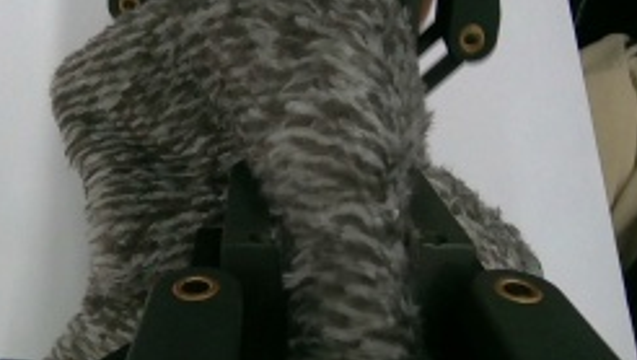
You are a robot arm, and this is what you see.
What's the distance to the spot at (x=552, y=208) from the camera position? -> 19.5 cm from the camera.
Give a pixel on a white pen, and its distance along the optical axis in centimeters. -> I don't see a white pen.
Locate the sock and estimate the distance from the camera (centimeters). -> (x=268, y=110), 8.3 cm
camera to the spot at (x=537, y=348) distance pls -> The camera is 6.2 cm from the spot at (x=537, y=348).
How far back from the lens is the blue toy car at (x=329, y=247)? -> I don't see a blue toy car.
